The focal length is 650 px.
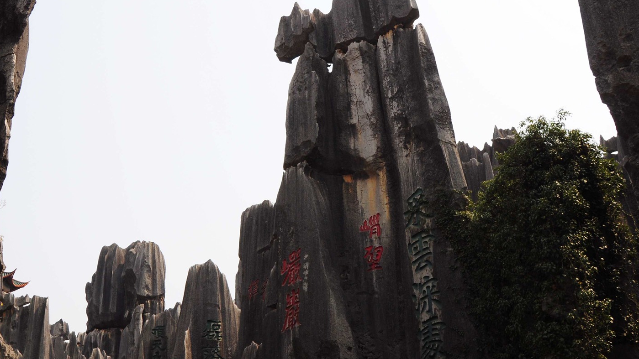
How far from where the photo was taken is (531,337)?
9330mm

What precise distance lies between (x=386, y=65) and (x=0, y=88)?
8510 mm

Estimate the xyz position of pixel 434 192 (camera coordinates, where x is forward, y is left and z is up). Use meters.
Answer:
(13.05, -2.28, -0.26)

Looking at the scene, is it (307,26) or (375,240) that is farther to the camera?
(307,26)

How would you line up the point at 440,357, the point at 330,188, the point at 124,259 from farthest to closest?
the point at 124,259 → the point at 330,188 → the point at 440,357

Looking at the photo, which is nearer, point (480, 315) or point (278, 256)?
point (480, 315)

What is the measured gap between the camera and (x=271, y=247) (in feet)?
53.4

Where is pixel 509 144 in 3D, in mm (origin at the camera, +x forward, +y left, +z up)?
(20634, -5904, 1096)

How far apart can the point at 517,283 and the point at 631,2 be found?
4.53 meters

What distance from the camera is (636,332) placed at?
9.70m

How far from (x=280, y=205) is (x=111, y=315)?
20683mm

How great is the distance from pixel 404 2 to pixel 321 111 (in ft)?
10.6

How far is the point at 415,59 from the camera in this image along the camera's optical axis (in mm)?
14672

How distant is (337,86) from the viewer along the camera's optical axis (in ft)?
50.9

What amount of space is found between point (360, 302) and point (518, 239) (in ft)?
13.5

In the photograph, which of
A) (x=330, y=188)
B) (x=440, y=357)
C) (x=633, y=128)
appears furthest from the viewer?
(x=330, y=188)

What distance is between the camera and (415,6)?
15311 mm

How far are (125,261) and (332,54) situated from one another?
20.4 meters

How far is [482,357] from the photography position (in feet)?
37.2

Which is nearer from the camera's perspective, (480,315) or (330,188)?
(480,315)

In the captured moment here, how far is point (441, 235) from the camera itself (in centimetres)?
1265

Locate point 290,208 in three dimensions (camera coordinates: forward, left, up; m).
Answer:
(14.52, 0.65, -0.64)

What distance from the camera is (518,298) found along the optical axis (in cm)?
998
